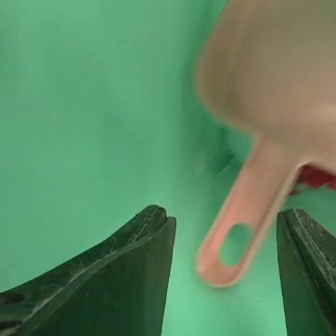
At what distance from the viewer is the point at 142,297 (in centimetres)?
10.8

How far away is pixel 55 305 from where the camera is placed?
2.81 inches

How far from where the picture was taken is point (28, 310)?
6.9cm

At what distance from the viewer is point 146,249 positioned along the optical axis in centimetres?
11.2

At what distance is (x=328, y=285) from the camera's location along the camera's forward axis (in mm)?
80

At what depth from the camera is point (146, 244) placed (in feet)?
0.37

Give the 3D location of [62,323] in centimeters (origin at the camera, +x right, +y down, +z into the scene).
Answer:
(-1.4, 2.1, 6.3)

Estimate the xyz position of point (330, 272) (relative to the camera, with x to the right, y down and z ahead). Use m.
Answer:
(0.032, 0.021, 0.086)

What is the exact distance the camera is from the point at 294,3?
0.803 ft

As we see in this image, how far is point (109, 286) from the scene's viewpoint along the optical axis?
0.280 feet

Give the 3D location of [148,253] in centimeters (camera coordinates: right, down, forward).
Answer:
(-0.4, 2.1, 11.5)

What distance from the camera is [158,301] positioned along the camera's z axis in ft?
0.43
